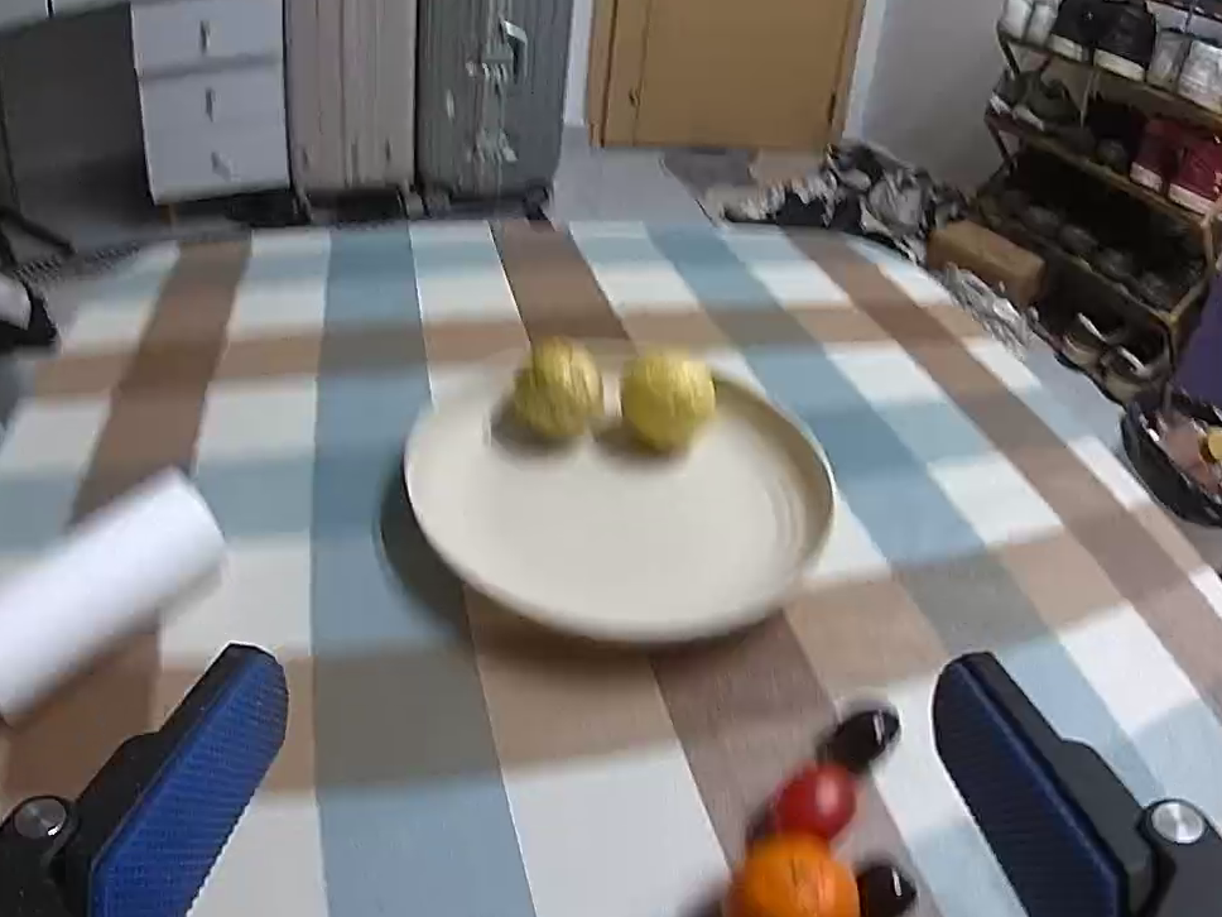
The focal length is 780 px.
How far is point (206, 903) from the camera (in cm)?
22.0
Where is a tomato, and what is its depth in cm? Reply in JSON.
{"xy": [821, 800], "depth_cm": 26.2}
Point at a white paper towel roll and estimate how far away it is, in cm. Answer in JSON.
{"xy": [148, 542], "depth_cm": 31.0}
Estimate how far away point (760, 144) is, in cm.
286.9
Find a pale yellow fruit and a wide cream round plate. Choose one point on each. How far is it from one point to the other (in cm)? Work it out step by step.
Pale yellow fruit: at (667, 389), depth ≈ 43.8 cm
Wide cream round plate: at (597, 537), depth ≈ 40.0 cm
Gap in the image plane ≈ 8.8 cm
Depth gap = 43.8 - 40.0 = 3.8 cm
Distance = √(gap in the image plane² + depth gap²) = √(8.8² + 3.8²) = 9.6 cm
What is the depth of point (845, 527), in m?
0.43
